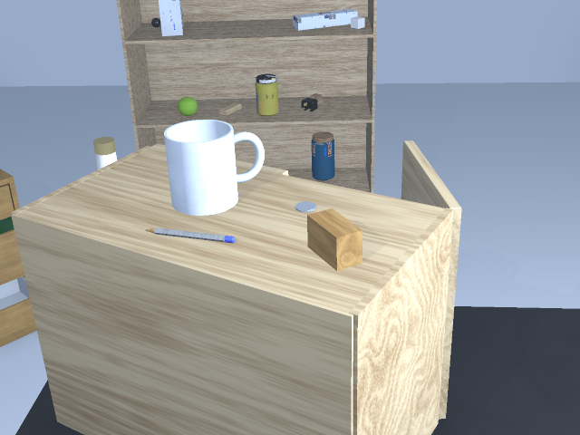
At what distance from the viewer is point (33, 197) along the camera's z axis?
3.828m

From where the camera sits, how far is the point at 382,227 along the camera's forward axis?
2.599 feet

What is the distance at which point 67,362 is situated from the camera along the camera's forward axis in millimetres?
915

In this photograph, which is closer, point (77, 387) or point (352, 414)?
point (352, 414)

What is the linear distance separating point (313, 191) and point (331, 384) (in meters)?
0.265

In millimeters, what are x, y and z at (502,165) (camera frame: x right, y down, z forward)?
(1136, -279, 3992)

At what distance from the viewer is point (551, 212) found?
3.473m

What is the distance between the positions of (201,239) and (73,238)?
0.471ft

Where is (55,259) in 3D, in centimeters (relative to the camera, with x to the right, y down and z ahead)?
(-26.4, 4.7, 84.1)

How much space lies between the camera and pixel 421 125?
459.3cm

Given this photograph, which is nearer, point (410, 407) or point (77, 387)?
point (410, 407)

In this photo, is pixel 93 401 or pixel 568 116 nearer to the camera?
pixel 93 401

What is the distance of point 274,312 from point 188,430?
235 millimetres

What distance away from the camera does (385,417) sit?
77.0 cm

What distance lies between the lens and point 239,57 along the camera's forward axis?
249.1 centimetres

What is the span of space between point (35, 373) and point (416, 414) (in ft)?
6.434

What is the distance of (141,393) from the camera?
85.9 cm
